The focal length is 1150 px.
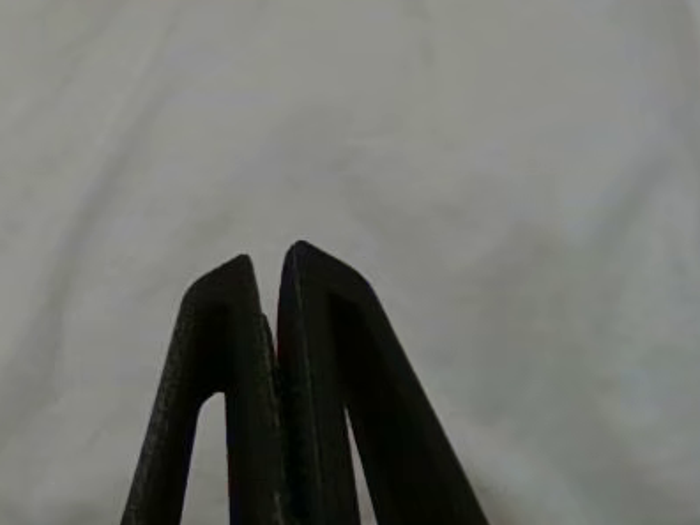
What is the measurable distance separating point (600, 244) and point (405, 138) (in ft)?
0.255

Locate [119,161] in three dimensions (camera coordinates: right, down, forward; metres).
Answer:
(-0.085, -0.037, 0.417)

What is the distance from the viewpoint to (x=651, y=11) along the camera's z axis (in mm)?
462

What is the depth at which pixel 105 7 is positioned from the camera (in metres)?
0.458

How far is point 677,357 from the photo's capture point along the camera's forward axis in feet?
1.403

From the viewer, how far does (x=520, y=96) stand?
432 millimetres

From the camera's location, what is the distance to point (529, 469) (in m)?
0.433

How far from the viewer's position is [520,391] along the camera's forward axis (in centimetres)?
42.7

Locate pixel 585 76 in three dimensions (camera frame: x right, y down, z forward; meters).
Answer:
(0.083, -0.067, 0.440)

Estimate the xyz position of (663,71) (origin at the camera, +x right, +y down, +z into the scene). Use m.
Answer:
(0.112, -0.069, 0.447)

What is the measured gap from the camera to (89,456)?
1.319 ft

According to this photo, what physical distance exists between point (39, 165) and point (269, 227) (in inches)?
3.61

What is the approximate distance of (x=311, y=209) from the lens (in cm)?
41.4

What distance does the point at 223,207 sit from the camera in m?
0.412

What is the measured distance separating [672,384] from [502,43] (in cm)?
13.8

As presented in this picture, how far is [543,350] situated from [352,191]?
8.9 cm
